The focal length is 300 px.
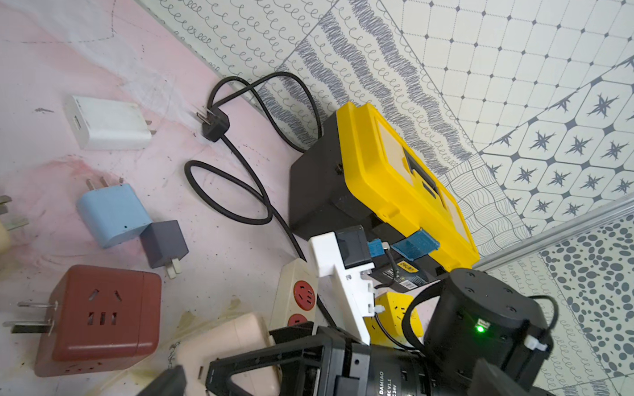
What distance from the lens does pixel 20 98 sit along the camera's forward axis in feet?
0.938

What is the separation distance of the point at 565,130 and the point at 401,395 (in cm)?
68.0

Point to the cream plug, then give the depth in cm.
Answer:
(240,337), 21.6 cm

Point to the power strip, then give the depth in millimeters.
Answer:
[301, 295], 375 millimeters

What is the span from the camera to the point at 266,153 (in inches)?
20.65

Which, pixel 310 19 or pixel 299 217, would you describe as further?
pixel 310 19

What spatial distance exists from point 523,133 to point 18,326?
790 mm

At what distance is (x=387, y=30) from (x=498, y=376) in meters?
0.533

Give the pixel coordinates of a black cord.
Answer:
[215,126]

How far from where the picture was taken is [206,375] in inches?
7.66

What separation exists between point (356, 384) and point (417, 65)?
0.514 metres

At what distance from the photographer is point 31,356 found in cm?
20.7

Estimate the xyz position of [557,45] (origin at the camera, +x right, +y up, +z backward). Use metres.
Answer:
(0.418, 0.246, -0.514)

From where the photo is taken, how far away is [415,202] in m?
0.419

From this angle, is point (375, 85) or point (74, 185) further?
point (375, 85)

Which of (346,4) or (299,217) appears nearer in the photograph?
(299,217)

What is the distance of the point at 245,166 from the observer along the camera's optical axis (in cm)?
46.0

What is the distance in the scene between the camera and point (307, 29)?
514 mm

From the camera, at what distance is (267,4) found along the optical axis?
0.495 meters

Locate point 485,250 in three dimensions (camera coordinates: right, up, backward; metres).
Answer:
(0.519, -0.153, -0.890)

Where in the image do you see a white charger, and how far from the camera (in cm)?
[107,121], 30.8 cm
